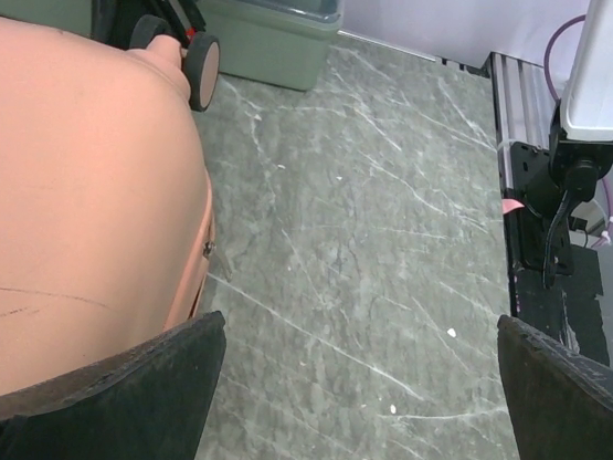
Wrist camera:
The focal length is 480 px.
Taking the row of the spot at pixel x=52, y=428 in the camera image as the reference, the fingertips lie above it.
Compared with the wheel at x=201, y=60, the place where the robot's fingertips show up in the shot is lower.
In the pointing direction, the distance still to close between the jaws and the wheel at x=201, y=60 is 22.8 cm.
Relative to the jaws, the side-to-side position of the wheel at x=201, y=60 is 11.5 cm left.
